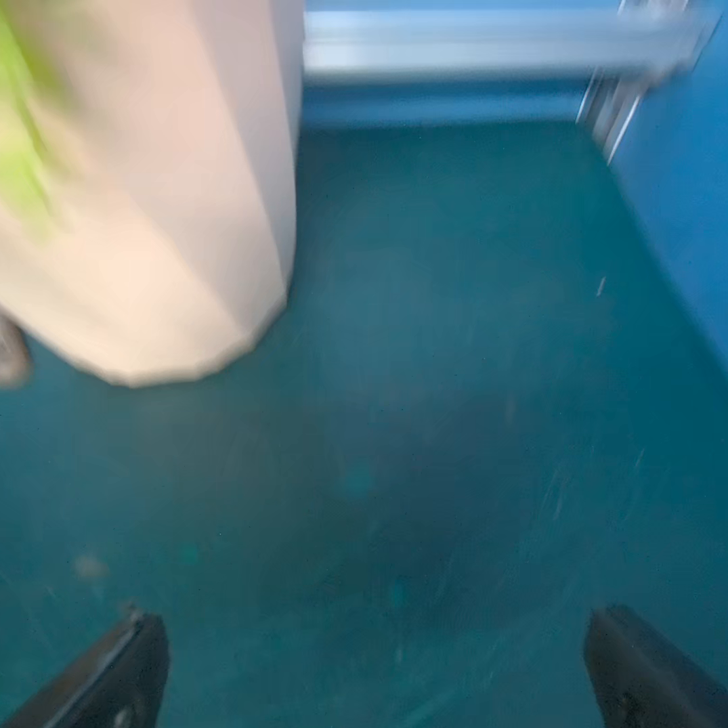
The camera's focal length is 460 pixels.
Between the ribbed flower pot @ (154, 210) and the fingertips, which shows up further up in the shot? The ribbed flower pot @ (154, 210).
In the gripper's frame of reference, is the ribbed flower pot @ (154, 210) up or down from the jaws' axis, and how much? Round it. 7 cm up.
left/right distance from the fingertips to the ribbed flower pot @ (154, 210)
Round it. 8 cm to the left.
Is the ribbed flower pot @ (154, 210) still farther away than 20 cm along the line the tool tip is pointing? No.
